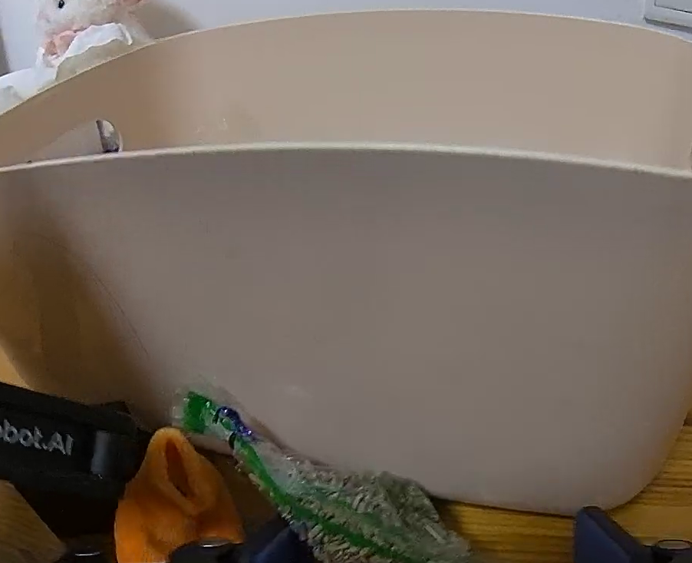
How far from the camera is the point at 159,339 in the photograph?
0.499 feet

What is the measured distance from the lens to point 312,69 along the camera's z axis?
0.304 meters

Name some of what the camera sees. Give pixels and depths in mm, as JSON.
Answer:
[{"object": "green-striped bag", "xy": [366, 527], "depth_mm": 114}, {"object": "orange cloth", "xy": [173, 498], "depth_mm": 136}]

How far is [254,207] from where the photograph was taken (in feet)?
0.365

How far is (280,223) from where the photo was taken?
0.111m

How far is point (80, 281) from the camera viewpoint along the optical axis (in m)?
0.149

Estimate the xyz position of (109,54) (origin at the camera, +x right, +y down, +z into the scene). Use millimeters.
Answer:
(-245, -236, 517)

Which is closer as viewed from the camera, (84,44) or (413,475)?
(413,475)

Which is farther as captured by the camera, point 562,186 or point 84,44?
point 84,44

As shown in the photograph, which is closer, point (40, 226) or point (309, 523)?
point (309, 523)

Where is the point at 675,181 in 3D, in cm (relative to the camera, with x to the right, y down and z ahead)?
(5.1, -1.8, 8.0)

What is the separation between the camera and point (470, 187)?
9.3 cm

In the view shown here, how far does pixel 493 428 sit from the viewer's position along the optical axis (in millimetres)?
131

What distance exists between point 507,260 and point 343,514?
6.3 cm

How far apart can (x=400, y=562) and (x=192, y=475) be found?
6.1cm

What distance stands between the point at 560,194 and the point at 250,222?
5.9 cm

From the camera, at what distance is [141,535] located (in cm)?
13.0

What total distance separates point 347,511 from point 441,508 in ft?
0.207
